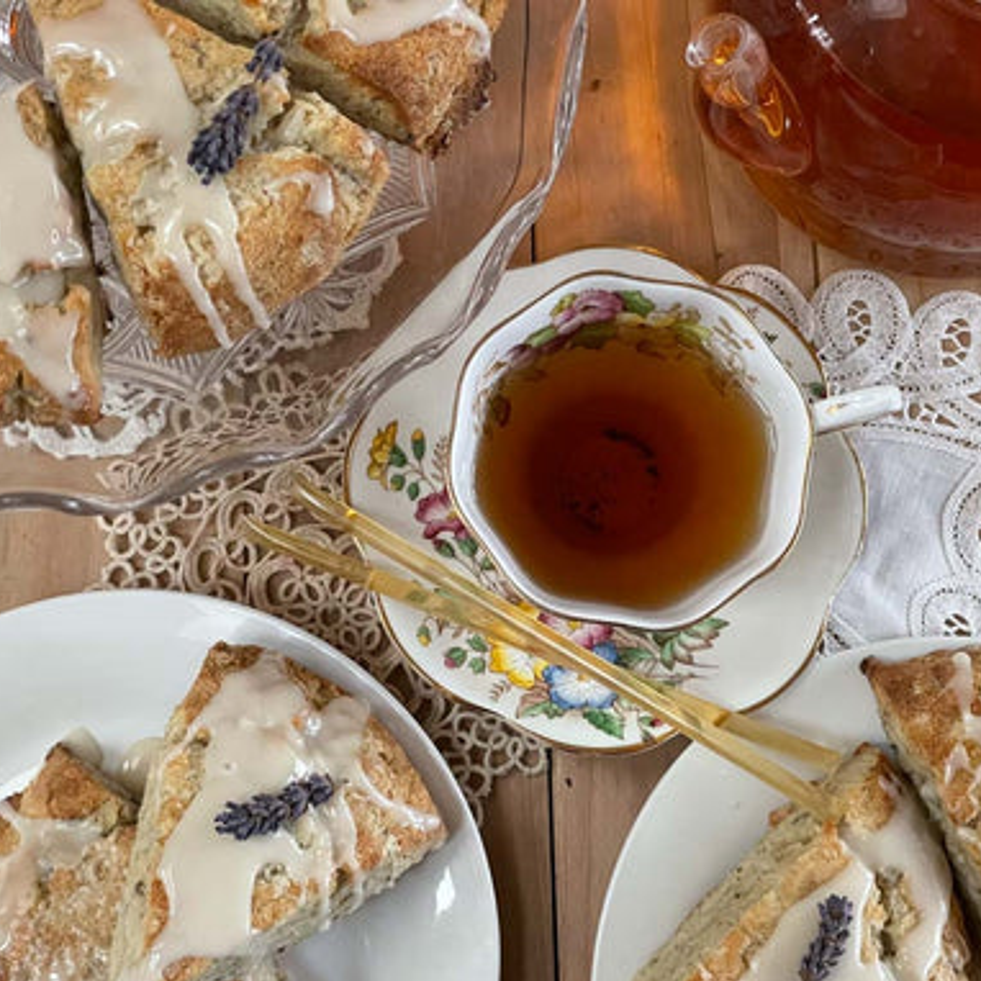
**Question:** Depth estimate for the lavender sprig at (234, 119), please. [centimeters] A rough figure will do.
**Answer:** I'd say 50 centimeters.

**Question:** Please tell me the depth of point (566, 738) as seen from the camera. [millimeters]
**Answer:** Maybe 615 millimeters.

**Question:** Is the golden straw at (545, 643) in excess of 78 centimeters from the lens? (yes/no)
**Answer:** no

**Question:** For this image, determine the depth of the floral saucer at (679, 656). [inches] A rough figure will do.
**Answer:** The camera is 24 inches from the floral saucer at (679, 656).

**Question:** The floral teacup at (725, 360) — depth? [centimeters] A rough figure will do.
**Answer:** I'd say 60 centimeters.

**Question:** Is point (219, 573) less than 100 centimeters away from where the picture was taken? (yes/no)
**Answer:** yes

